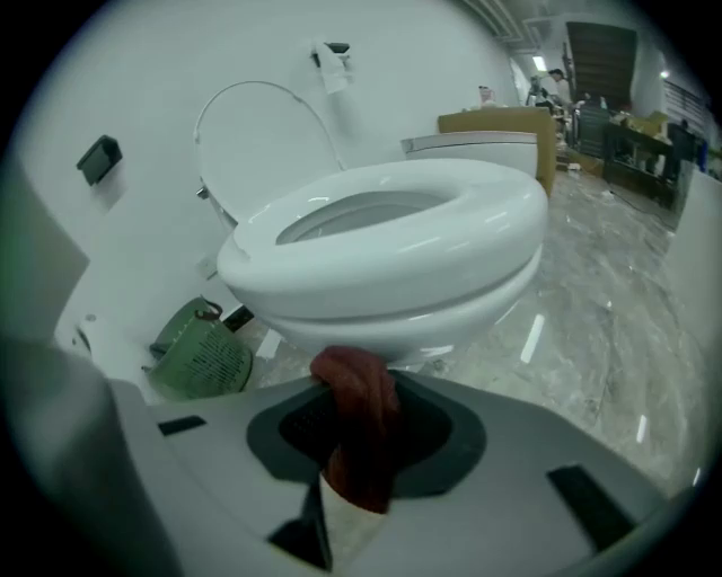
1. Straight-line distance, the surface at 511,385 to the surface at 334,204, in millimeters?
Around 590 millimeters.
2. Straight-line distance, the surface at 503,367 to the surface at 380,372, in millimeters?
Around 436 millimeters.
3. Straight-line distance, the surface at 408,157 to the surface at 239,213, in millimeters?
Around 914 millimeters.
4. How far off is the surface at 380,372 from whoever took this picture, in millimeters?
89 millimeters from the camera.
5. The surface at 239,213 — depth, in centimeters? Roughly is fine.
Somewhere near 34 centimeters.
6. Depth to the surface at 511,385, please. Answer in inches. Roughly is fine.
It's 12 inches away.
